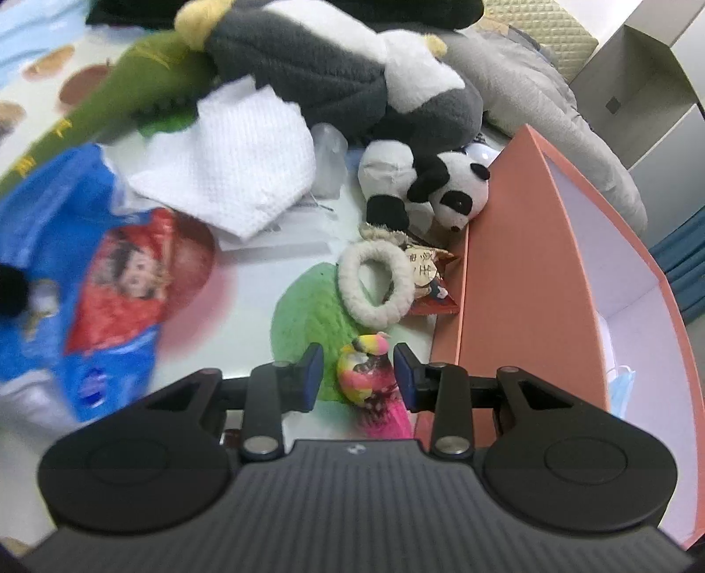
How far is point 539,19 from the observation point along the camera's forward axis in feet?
3.689

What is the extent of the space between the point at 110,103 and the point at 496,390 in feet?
0.928

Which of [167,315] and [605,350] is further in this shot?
[605,350]

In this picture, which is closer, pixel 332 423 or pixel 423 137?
pixel 332 423

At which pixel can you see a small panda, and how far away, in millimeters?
(432, 190), 245 millimeters

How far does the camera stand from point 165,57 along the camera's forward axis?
190mm

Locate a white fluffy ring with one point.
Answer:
(375,282)

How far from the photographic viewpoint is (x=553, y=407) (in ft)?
0.225

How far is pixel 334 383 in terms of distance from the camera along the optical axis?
0.579 feet

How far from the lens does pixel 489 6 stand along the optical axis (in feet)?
3.800

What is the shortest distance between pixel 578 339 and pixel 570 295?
0.024 meters

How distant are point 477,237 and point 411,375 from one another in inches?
6.72

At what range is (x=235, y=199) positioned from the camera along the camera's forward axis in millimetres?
181

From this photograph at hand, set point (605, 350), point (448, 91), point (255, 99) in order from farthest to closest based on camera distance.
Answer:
point (605, 350) → point (448, 91) → point (255, 99)

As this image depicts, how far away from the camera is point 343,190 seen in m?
0.270

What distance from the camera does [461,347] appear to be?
0.190 metres

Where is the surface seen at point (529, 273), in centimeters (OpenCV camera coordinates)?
(9.4, 0.0, 16.3)

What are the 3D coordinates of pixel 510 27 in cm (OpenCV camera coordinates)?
(60.1, -97.3, 91.7)

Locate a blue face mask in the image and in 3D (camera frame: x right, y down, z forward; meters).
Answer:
(621, 388), at (0.268, 0.117, 0.237)

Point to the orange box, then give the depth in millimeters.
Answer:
(520, 273), 171 millimeters

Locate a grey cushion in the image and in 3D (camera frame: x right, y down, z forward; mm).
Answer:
(542, 106), at (331, -298, 463)

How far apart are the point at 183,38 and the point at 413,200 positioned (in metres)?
0.236

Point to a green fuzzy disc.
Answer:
[309,326]
